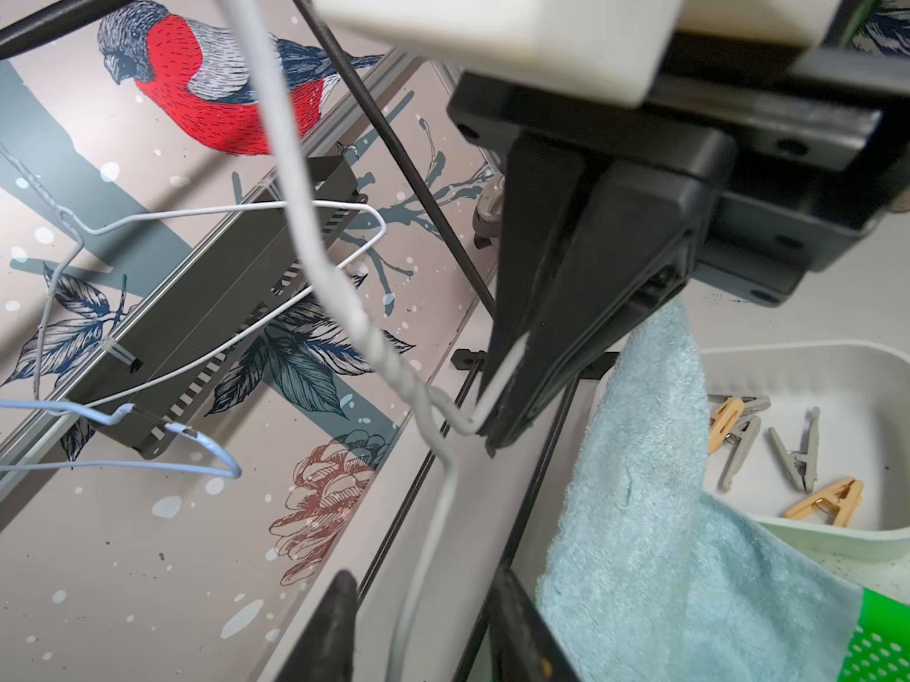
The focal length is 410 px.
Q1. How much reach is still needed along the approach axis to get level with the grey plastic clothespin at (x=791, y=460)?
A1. It's 22.1 cm.

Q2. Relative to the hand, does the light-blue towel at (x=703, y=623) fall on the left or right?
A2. Right.

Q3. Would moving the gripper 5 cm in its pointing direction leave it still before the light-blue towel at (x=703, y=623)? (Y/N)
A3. Y

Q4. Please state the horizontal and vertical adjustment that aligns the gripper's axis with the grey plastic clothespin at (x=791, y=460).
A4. It's 33.2 cm to the right and 15.6 cm down in the gripper's frame.

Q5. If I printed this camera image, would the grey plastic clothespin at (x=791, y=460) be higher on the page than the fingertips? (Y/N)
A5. Y.

